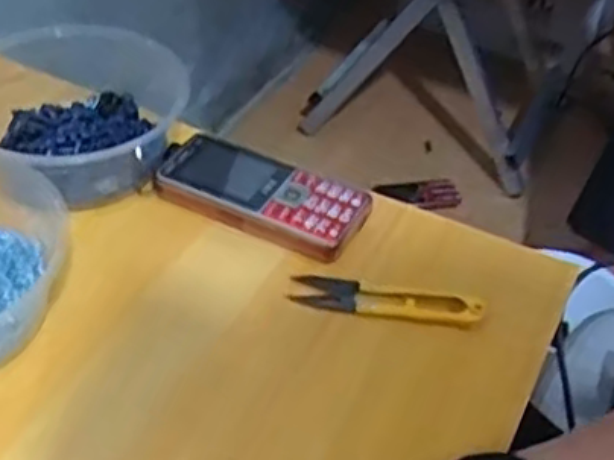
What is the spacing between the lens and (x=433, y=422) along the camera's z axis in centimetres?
46.5

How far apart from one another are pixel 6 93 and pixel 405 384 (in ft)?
1.21

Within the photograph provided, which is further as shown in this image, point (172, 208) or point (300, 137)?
point (300, 137)

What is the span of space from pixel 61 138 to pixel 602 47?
1.24m

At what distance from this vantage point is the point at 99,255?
51.6 centimetres

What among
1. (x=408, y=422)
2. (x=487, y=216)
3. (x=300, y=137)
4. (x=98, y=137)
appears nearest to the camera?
(x=408, y=422)

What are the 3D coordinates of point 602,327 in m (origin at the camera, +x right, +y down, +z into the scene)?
(0.257, 0.085, 0.786)

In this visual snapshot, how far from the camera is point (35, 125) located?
1.957 feet

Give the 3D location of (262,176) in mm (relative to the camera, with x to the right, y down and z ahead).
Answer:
(-28, -33, 552)

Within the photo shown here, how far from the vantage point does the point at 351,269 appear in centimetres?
51.4

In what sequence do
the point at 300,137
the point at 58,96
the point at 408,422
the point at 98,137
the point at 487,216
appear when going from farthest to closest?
1. the point at 300,137
2. the point at 487,216
3. the point at 58,96
4. the point at 98,137
5. the point at 408,422

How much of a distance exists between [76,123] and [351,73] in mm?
887

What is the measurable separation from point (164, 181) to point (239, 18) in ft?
3.07

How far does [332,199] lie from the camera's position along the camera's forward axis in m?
0.54

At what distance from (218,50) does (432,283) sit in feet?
3.20

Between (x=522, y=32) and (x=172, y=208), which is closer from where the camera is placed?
(x=172, y=208)

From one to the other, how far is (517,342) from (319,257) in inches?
4.72

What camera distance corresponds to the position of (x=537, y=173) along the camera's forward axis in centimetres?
170.9

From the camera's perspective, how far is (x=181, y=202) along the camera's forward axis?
54.8 cm

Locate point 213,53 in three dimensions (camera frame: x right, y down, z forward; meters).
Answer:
(-0.146, -0.275, 1.395)

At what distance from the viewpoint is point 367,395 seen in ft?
1.54

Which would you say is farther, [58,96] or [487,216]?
[487,216]

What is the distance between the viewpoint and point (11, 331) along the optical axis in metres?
0.45
